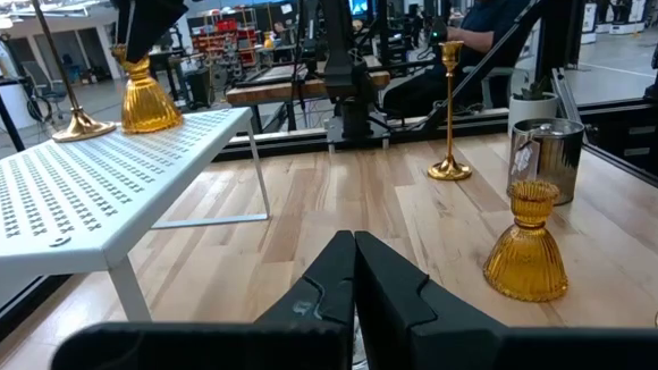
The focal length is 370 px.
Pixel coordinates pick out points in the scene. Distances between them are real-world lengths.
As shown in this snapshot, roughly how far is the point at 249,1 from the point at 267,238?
3.87 metres

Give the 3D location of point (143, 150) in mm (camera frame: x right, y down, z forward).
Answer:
(-174, -32, 341)

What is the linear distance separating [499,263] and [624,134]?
63.7cm

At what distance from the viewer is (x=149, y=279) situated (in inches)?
16.80

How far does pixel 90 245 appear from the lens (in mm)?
183

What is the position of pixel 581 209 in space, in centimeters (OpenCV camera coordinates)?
(31.1, 3.0, 45.5)

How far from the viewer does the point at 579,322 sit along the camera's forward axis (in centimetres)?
29.2

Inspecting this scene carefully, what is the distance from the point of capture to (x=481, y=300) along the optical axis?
0.33 m

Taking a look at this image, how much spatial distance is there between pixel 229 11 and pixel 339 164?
374.2 centimetres

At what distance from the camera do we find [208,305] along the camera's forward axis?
0.37 m

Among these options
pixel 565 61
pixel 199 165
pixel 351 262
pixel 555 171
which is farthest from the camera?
pixel 565 61

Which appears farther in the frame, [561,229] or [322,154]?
[322,154]

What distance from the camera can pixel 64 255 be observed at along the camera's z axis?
0.593 ft

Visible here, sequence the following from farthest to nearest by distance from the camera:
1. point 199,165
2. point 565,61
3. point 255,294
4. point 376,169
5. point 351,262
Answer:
point 565,61 > point 376,169 > point 255,294 > point 199,165 > point 351,262

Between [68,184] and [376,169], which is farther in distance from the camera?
[376,169]

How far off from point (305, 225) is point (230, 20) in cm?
393.0

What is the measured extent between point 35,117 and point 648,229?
16.360 ft

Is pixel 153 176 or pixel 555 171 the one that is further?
pixel 555 171

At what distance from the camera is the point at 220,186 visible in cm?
67.1

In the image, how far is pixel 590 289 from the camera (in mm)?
319

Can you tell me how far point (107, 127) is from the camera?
0.43 meters

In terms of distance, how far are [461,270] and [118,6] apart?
454 millimetres

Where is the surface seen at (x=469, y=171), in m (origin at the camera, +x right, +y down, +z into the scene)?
(0.219, -0.020, 0.581)
